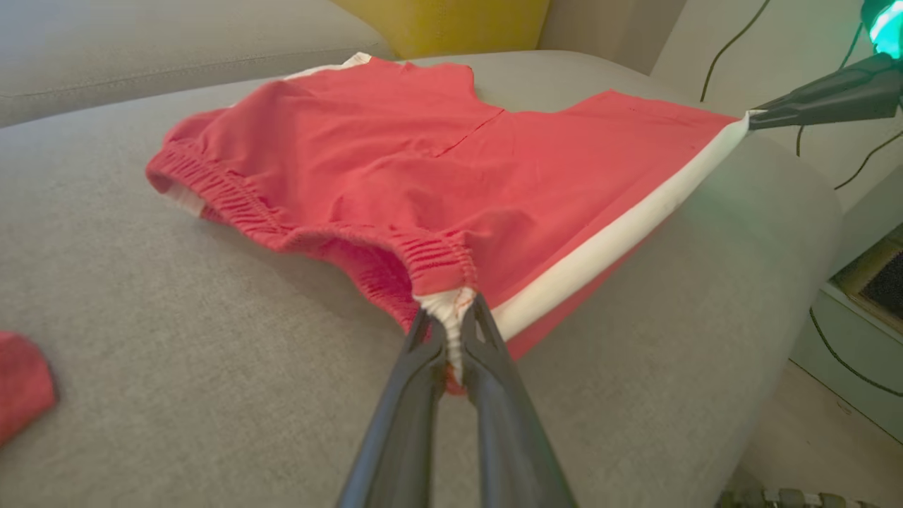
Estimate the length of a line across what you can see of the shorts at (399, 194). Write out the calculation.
Actual size ≈ 23.6 cm
Opposite edges: (159, 150), (644, 239)
Size in pixels = sqrt((644 - 159)^2 + (239 - 150)^2) = 493 px
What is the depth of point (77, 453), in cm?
11.2
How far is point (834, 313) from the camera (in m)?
0.616
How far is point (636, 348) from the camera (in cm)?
19.0
